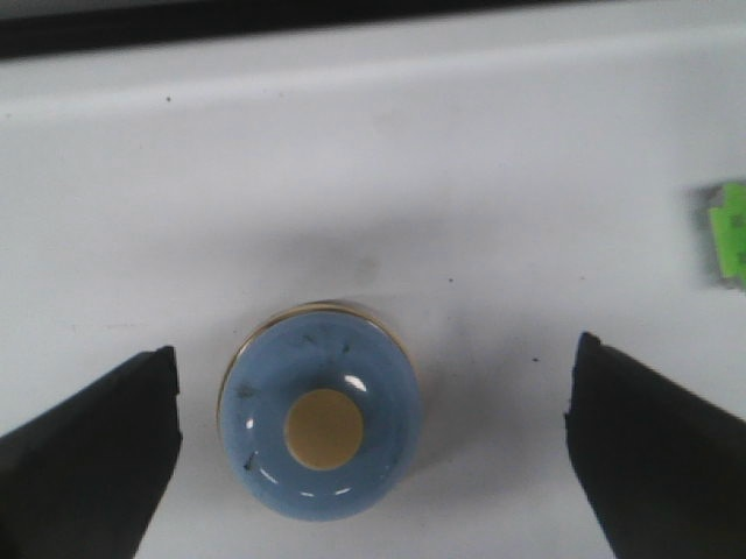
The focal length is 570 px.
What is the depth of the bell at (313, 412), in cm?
15.7
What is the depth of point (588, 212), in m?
0.21
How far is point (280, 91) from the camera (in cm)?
20.0
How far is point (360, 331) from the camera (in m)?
0.16
